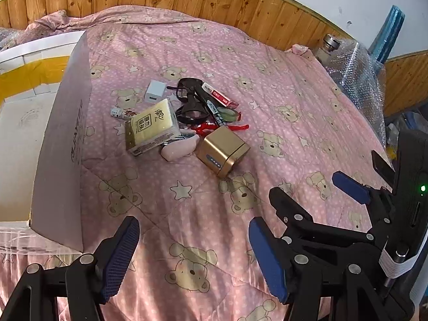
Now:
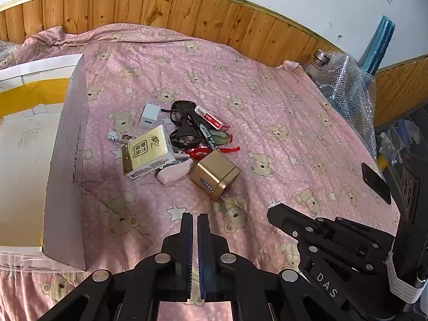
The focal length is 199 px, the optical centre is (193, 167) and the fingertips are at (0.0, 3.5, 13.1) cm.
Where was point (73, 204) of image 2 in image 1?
[71, 181]
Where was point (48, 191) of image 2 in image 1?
[39, 165]
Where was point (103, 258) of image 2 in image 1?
[101, 239]
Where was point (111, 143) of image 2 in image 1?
[114, 120]
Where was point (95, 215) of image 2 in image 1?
[95, 194]
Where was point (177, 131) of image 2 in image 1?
[183, 107]
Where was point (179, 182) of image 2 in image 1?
[184, 159]
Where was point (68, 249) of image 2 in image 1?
[62, 229]
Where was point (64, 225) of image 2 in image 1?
[59, 200]
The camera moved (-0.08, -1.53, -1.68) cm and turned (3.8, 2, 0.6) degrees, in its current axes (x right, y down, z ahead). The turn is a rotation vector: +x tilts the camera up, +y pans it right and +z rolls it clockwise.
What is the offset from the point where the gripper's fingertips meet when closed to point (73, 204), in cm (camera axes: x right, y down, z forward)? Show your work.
Match in image 1: (71, 181)
Lens distortion: large, but it has little effect on this depth
Corrected for the turn = (71, 181) rotated by (-3.8, -2, -0.6) degrees = (61, 196)
Shift in x = 61 - 73 = -12 px
Pixels from centre = 61 - 193 = -132 px
Depth = (focal length * move right - pixels from centre * move ahead) / shift = (199 * (-0.08) - (-132) * (-1.68)) / (-12) = (-15.92 - 221.76) / (-12) = -237.68 / (-12) = 19.8 cm
Right of the camera ~ -14.0 cm
Down from the camera ~ 4.3 cm
Offset = (right, down, depth) - fingertips = (-14.0, 4.3, 19.8) - (0.0, 3.5, 13.1) = (-14.0, 0.8, 6.7) cm
Between the fingers? no
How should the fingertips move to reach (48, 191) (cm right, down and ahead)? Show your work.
Match in image 1: (39, 165)
Lens distortion: too large to triangulate
Depth ~ 12.7 cm
Right of the camera ~ -11.6 cm
Down from the camera ~ 2.0 cm
Offset = (right, down, depth) - fingertips = (-11.6, 2.0, 12.7) - (0.0, 3.5, 13.1) = (-11.6, -1.5, -0.4) cm
Between the fingers? no
